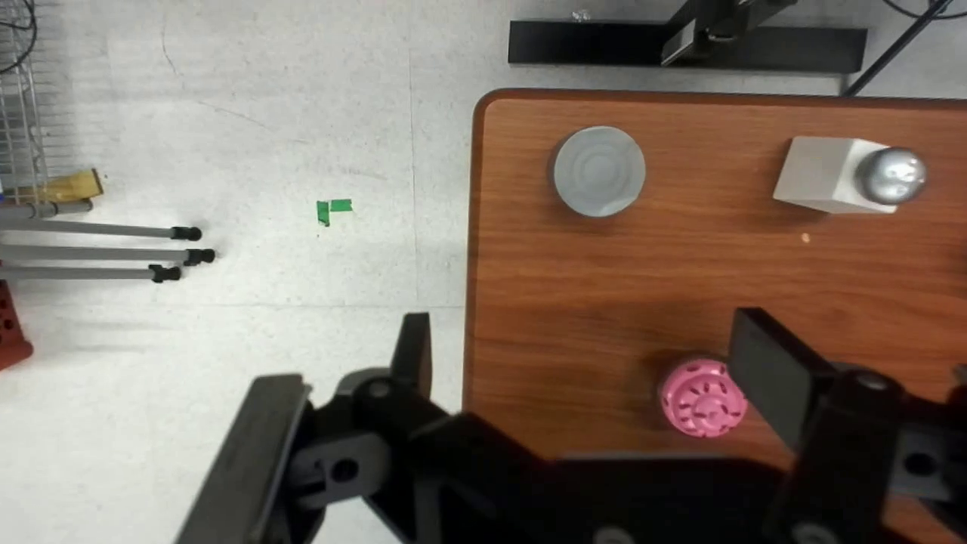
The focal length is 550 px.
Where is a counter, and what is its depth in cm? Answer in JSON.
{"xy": [559, 295], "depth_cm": 34.1}
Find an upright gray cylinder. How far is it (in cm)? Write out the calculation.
Pixel: (599, 173)
Opposite edges: (565, 204), (632, 138)
Size in the image = √((632 - 565)² + (204 - 138)²) = 94 px
Actual size ≈ 4.4 cm
Distance = focal length × actual size / size in the image = 550 × 4.4 / 94 = 25.7 cm
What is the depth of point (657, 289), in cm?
33.7
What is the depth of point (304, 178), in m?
1.081
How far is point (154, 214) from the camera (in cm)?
111.8
